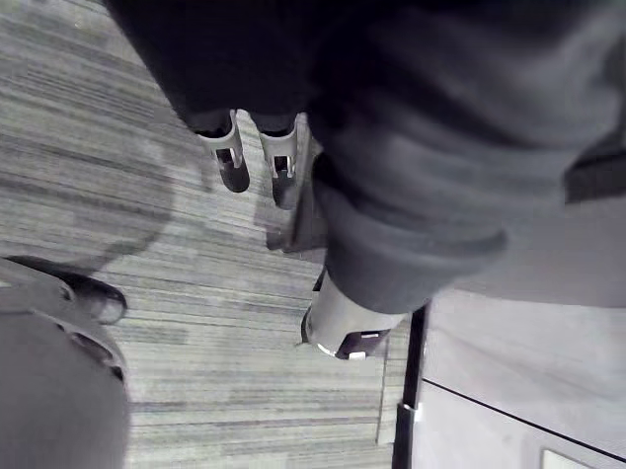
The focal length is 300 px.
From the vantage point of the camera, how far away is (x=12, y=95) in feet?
1.54

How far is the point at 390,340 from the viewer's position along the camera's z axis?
734 millimetres

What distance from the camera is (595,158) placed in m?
0.11

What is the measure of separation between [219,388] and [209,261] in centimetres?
24.3

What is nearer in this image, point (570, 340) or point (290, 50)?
point (290, 50)

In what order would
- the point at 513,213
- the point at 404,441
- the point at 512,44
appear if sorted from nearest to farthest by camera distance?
the point at 512,44, the point at 513,213, the point at 404,441

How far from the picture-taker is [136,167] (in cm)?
53.0

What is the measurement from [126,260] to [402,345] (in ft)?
2.10

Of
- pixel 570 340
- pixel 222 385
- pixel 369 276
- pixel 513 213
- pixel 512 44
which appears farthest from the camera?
pixel 222 385

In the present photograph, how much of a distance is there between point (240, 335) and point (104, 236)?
0.958 feet

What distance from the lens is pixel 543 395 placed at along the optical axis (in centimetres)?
47.5

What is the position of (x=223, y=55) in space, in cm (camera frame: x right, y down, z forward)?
(-2.2, -4.4, 7.6)

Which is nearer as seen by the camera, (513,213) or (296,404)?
(513,213)

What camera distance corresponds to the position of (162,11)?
67 mm

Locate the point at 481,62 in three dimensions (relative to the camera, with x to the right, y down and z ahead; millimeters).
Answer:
(23, -24, 41)

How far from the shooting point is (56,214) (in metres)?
0.48

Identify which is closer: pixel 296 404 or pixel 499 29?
pixel 499 29

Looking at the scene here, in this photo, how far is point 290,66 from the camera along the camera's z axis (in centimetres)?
7.0

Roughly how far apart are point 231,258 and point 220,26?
1.792 ft

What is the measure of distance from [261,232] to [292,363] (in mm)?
286

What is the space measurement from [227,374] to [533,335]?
0.56 metres

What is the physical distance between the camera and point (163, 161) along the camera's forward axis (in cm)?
54.9

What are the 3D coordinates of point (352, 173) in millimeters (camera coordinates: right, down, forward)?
(8, -13, 63)
